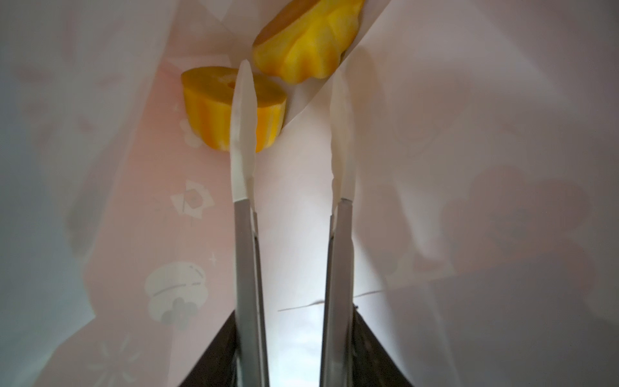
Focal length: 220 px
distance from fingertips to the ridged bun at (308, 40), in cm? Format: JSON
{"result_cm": 16.5}
